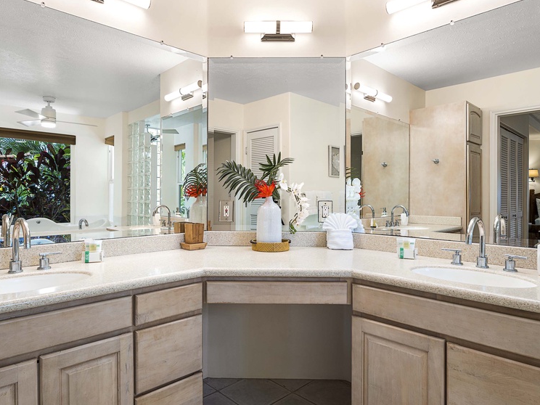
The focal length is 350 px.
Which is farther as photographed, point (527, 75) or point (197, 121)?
point (197, 121)

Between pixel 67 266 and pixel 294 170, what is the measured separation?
1.36 metres

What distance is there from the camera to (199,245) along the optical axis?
6.89 feet

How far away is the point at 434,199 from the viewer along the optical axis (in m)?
1.91

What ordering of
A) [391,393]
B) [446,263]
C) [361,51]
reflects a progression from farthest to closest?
[361,51] → [446,263] → [391,393]

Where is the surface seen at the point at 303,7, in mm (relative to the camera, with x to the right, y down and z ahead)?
(213, -1234, 2246)

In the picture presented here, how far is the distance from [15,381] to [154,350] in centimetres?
47

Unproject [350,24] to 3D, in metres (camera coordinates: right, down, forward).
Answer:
(0.51, -1.13, 2.25)

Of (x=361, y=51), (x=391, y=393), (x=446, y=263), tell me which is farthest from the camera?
(x=361, y=51)

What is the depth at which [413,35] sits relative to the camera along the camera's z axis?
1984mm

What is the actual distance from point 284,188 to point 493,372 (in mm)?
1335

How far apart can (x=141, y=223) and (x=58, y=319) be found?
34.1 inches

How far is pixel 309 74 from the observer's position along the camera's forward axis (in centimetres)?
228

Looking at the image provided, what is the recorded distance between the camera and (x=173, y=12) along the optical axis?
212 cm

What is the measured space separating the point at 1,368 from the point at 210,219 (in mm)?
1348

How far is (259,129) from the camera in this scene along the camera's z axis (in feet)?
7.49

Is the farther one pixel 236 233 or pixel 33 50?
pixel 236 233

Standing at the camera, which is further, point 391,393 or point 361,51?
point 361,51

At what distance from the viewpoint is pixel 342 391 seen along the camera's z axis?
6.93 feet

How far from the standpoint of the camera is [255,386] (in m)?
2.16

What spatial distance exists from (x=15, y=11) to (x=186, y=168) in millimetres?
1084

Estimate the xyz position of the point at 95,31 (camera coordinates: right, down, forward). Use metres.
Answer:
(-0.90, -0.88, 1.81)

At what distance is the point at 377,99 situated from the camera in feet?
7.04
